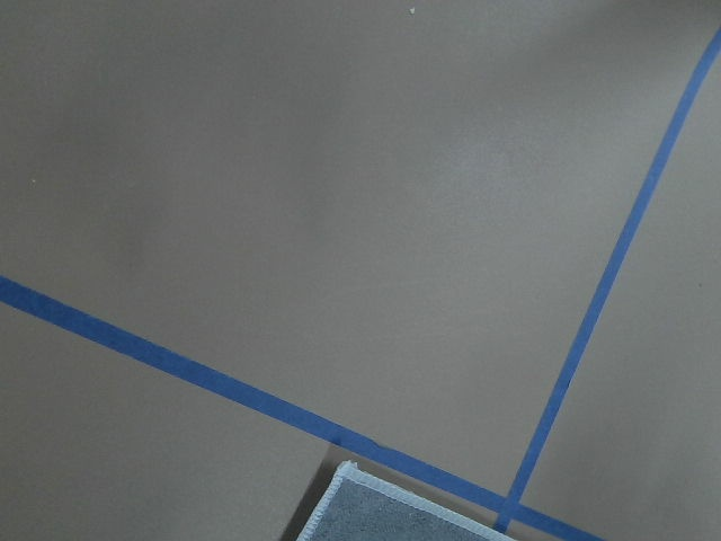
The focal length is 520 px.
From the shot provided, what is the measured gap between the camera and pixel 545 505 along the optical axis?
32.3 cm

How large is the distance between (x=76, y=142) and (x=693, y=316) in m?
0.381

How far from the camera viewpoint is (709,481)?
36.7cm

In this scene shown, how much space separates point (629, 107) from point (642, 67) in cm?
2.8

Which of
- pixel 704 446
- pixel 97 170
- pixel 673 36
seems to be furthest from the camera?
pixel 704 446

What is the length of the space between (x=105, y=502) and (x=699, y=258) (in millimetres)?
381

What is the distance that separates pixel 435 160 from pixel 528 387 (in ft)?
0.478

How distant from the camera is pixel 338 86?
26.6 centimetres

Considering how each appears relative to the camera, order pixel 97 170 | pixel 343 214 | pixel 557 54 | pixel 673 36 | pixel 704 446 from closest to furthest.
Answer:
pixel 97 170, pixel 343 214, pixel 557 54, pixel 673 36, pixel 704 446

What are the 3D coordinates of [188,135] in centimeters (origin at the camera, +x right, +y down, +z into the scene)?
(-8.0, -6.4, 24.5)

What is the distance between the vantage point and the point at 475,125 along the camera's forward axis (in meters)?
0.292

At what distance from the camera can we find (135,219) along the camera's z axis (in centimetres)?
24.0

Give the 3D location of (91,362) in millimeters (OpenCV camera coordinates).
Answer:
(-122, 41, 238)

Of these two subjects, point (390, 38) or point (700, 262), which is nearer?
point (390, 38)

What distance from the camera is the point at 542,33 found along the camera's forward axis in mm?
301

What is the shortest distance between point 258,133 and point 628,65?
0.233 m

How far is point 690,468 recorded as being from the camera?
0.360 meters

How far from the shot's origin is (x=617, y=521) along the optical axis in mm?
343

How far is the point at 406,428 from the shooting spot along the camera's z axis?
29.0 cm

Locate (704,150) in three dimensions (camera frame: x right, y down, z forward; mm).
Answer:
(229, -81, 346)

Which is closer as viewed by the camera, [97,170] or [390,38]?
[97,170]

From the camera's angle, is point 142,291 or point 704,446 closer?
point 142,291

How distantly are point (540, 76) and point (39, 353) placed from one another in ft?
0.973
